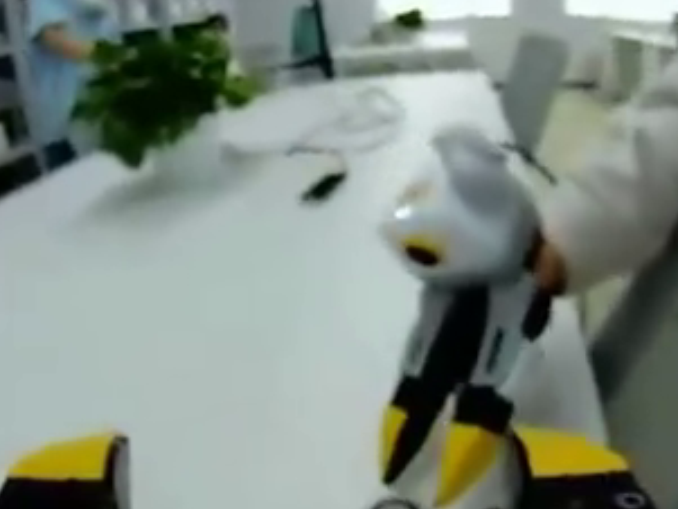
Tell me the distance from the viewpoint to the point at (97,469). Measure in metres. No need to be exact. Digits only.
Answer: 0.1
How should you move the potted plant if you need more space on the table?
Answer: Grip the pot, not the leaves, and keep it upright.
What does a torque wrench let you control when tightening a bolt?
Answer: How tightly it's turned
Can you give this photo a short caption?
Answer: A blurry view of a white, black and yellow device held over a white table, with a leafy plant behind.
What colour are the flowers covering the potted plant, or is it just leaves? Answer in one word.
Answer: Leaves
